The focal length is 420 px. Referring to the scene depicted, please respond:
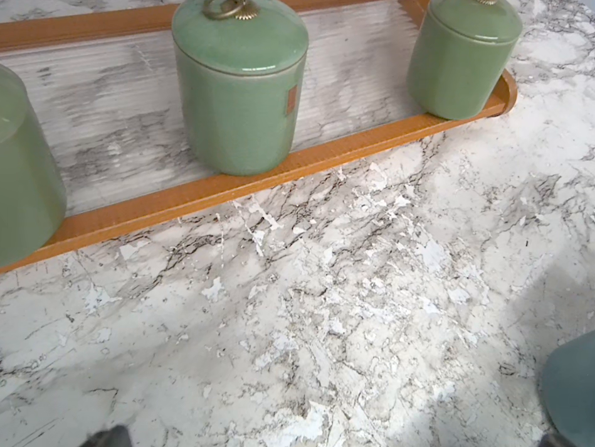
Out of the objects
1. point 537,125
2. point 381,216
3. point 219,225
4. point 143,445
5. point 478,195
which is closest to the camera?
point 143,445

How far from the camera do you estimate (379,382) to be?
27.1 cm

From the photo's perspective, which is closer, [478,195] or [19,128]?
[19,128]

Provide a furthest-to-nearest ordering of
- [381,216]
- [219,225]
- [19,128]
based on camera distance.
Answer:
[381,216] > [219,225] > [19,128]

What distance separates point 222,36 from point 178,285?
0.477ft

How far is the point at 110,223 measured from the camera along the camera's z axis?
10.38 inches

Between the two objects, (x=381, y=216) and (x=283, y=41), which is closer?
(x=283, y=41)

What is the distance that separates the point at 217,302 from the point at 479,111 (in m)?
0.263

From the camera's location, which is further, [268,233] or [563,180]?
[563,180]

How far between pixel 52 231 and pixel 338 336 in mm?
179

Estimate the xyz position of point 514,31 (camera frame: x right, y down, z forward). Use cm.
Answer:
(16.6, -13.6, 30.7)

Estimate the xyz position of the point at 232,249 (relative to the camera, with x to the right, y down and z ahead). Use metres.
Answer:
(-0.044, 0.017, 0.296)

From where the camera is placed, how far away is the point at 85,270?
27.2cm

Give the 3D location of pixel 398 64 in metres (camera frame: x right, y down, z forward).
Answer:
(0.101, -0.148, 0.409)

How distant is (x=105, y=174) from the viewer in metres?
0.301

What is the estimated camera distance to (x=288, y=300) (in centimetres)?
28.6

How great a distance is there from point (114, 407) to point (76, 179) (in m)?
0.142

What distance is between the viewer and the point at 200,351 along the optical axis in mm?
262

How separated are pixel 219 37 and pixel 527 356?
0.941 feet

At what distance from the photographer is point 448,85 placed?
1.073ft

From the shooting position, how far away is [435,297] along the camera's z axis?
1.007 ft

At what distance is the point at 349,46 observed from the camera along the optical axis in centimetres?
40.8

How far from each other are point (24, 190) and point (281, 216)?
0.517ft
